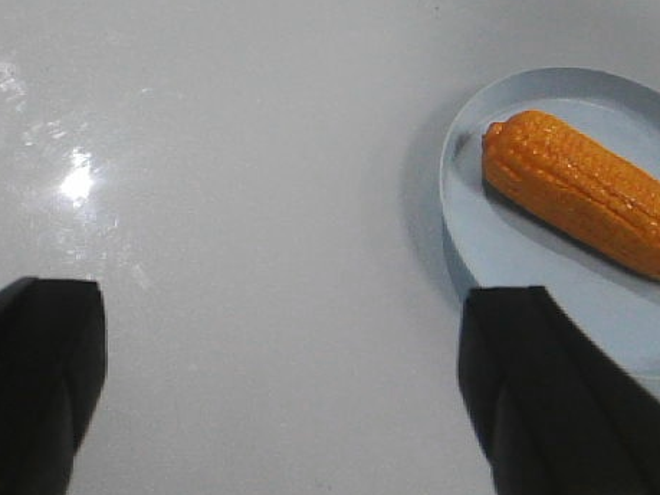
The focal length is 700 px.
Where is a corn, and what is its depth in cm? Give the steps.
Pixel: (545, 166)
Edge pixels: (584, 242), (632, 165)
Span in the image = √((632 - 584)² + (242 - 165)²) = 91 px
True span ≈ 4.7 cm
Distance from the camera = focal length · true span / span in the image = 700 · 4.7 / 91 = 36.2 cm
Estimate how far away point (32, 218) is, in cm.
36.3
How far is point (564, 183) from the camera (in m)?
0.364
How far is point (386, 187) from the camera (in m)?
0.394
